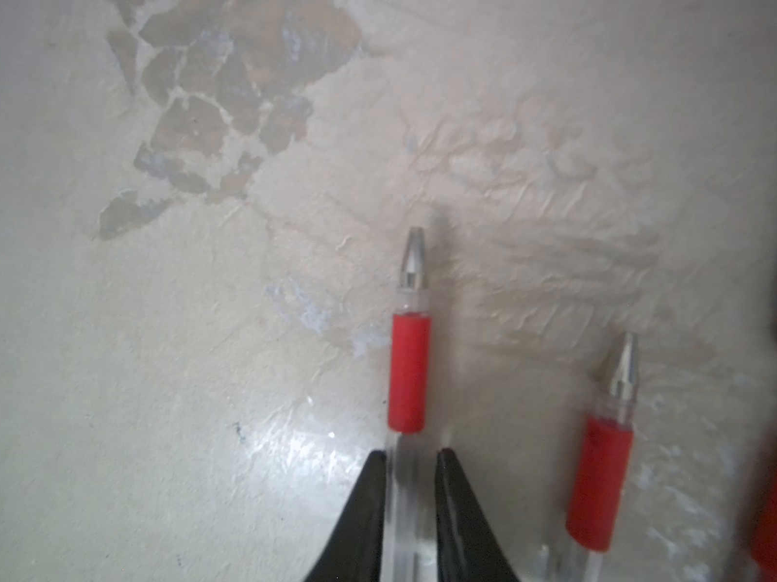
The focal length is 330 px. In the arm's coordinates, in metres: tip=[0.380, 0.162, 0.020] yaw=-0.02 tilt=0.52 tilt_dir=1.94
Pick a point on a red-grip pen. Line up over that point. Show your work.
Red-grip pen: at (589, 518)
Spot straight below the gripper: (410, 467)
Error right in the picture: about 0.047 m
Error up in the picture: about -0.004 m
Picture right, in the arm's axes = (cos(yaw), sin(yaw)) = (cos(-0.02), sin(-0.02)) = (1.000, -0.020)
Picture up, in the arm's axes = (-sin(yaw), cos(yaw)) = (0.020, 1.000)
Move = error right * picture right + error up * picture up = 0.047 * (1.000, -0.020) + (-0.004) * (0.020, 1.000) = (0.047, -0.005) m
Target = tip + move = (0.380, 0.162) + (0.047, -0.005) = (0.427, 0.157) m
Distance to move = sqrt(0.047^2 + (-0.005)^2) = 0.047 m
Lined up already (within 0.02 m)? 0.047 >= 0.02, so no
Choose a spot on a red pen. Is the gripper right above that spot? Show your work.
Red pen: at (412, 312)
Spot straight below the gripper: (410, 467)
Error right in the picture: about 0.001 m
Error up in the picture: about 0.044 m
Picture right, in the arm's axes = (cos(yaw), sin(yaw)) = (cos(-0.02), sin(-0.02)) = (1.000, -0.020)
Picture up, in the arm's axes = (-sin(yaw), cos(yaw)) = (0.020, 1.000)
Move = error right * picture right + error up * picture up = 0.001 * (1.000, -0.020) + 0.044 * (0.020, 1.000) = (0.002, 0.044) m
Target = tip + move = (0.380, 0.162) + (0.002, 0.044) = (0.382, 0.206) m
Distance to move = sqrt(0.002^2 + 0.044^2) = 0.044 m
Lined up (within 0.02 m)? 0.044 >= 0.02, so no
